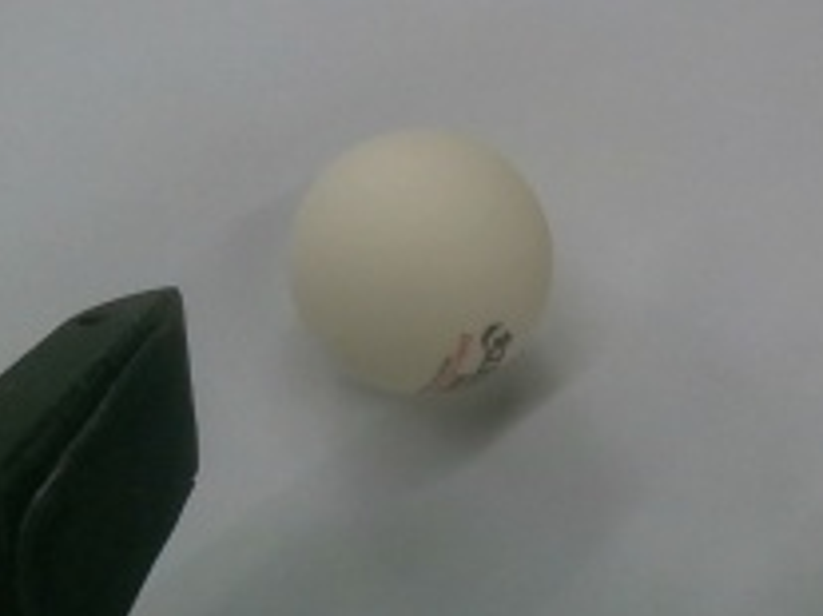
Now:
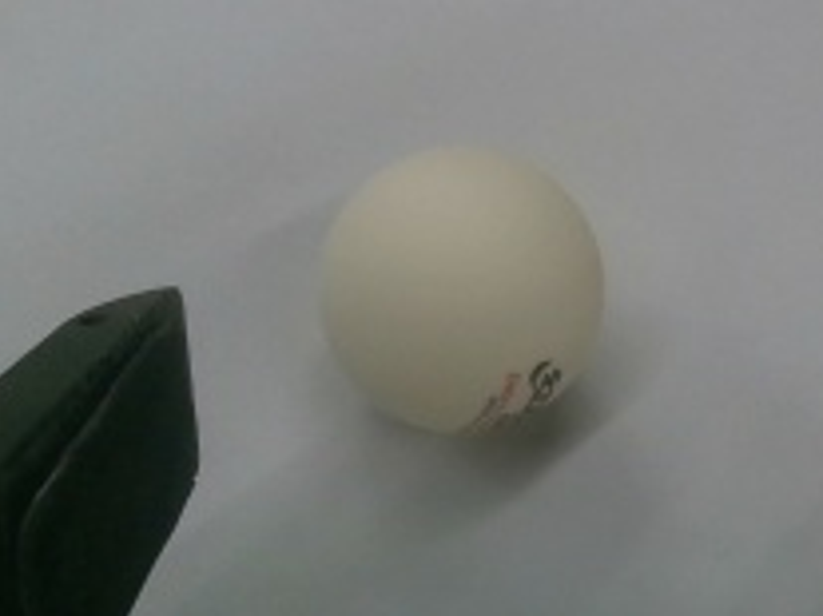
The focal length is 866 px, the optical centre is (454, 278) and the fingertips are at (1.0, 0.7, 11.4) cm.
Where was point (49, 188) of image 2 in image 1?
[40, 182]
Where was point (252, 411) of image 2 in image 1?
[231, 387]
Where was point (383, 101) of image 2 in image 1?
[357, 96]
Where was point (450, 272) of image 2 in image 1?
[408, 244]
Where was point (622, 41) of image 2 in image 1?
[589, 40]
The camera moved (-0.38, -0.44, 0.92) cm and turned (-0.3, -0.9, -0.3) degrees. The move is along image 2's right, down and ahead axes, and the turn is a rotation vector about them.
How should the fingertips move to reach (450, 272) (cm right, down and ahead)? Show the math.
Same point in image 1: (408, 244)
Lens distortion: small
Without the rotation = (408, 244) rotated by (0.3, 0.9, 0.3) degrees = (422, 239)
Parallax in y = 239 - 272 = -33 px
Pixels from centre = 239 - 278 = -39 px
Depth = (focal length * move down - pixels from centre * move ahead) / parallax = (866 * (-0.44) - (-39) * 0.92) / (-33) = (-381.04 - (-35.88)) / (-33) = -345.16 / (-33) = 10.5 cm
Right of the camera = (x - centre x) * depth / focal length = (450 - 454) * 10.5 / 866 = 0.0 cm
Down from the camera = (y - centre y) * depth / focal length = (272 - 278) * 10.5 / 866 = -0.1 cm
From the fingertips = (right, down, depth) - fingertips = (0.0, -0.1, 10.5) - (1.0, 0.7, 11.4) = (-1.0, -0.8, -0.9) cm
Would closing now pinch that exact spot? maybe
